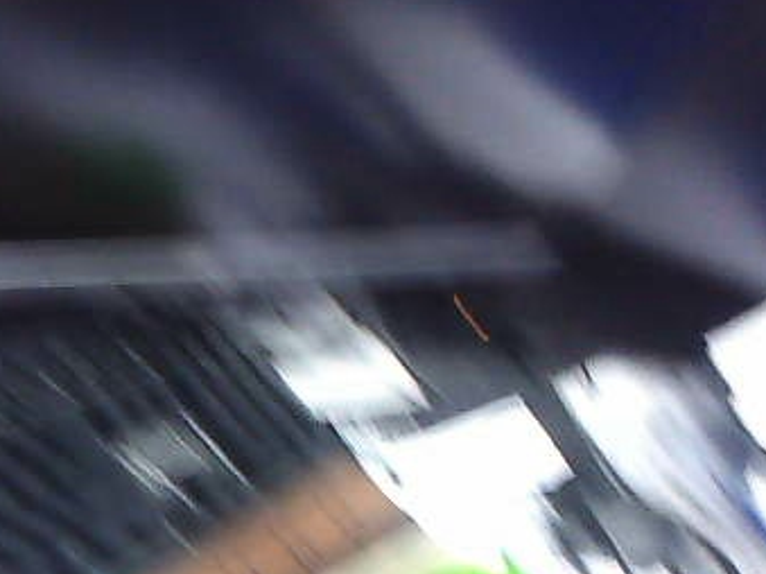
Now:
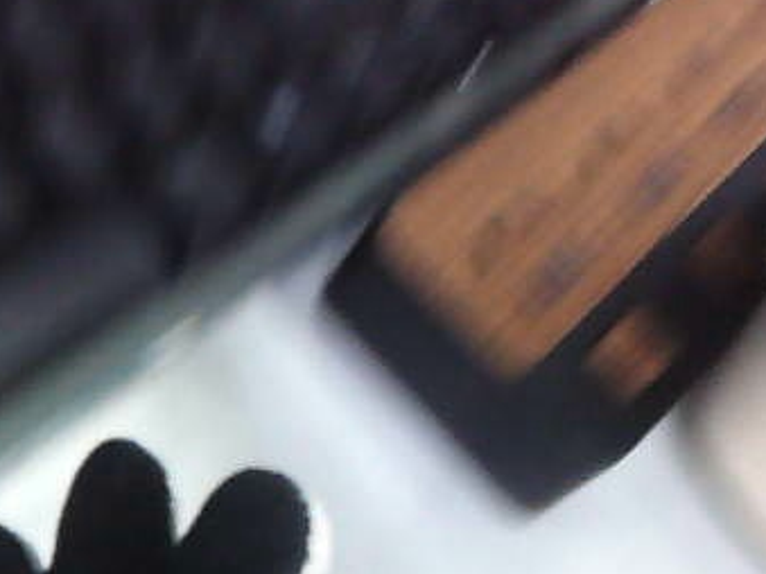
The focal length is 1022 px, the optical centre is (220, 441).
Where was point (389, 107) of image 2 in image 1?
[119, 546]
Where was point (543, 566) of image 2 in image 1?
out of view
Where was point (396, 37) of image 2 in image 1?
[125, 517]
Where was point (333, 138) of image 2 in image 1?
[91, 559]
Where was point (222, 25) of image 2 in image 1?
[47, 511]
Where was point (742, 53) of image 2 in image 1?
[301, 525]
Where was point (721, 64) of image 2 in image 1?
[290, 530]
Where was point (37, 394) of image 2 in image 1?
out of view
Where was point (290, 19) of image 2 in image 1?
[77, 509]
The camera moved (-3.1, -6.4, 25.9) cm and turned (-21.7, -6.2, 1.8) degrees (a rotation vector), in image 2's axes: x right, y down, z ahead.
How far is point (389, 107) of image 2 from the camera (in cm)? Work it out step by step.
In image 1: (119, 546)
Lens distortion: small
Corrected for the turn = (119, 546) rotated by (21.7, 6.2, -1.8) degrees = (227, 153)
Parallax in x = 227 - 389 = -162 px
Pixels from centre = 227 - 220 = 7 px
Depth = (focal length * move right - pixels from centre * move ahead) / parallax = (1022 * (-3.1) - 7 * 25.9) / (-162) = (-3168.2 - 181.3) / (-162) = -3349.5 / (-162) = 20.7 cm
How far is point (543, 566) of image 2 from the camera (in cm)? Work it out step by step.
In image 1: out of view, so can't triangulate
Depth by eye: about 22.5 cm
